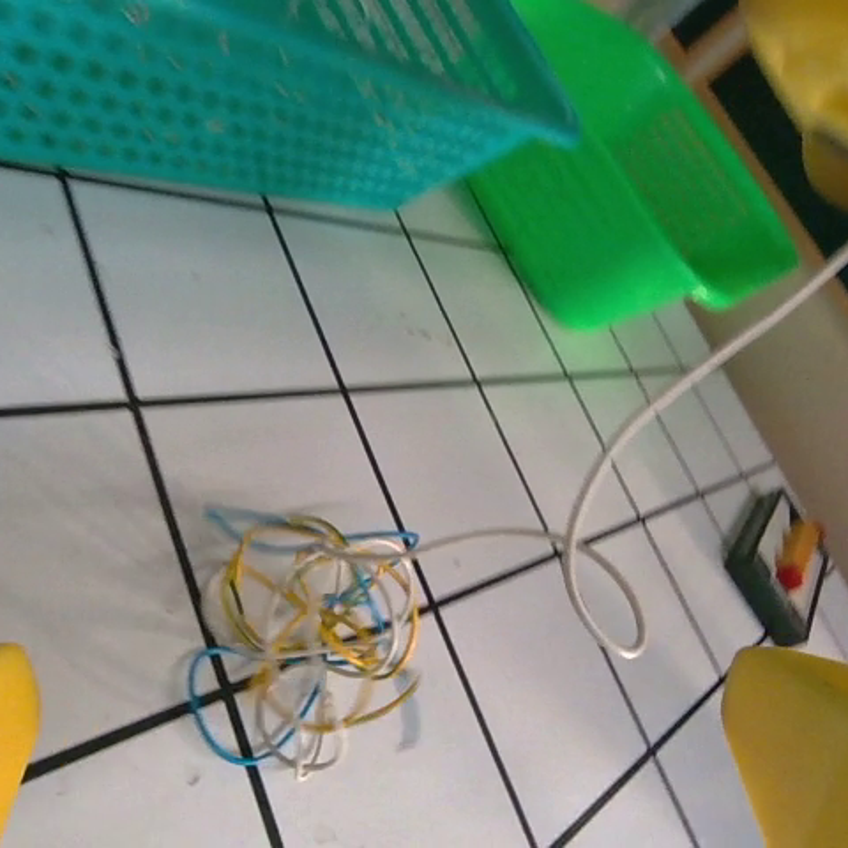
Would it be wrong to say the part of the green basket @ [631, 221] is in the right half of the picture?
no
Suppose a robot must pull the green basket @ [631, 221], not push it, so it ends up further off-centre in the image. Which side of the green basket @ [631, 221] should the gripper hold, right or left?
right
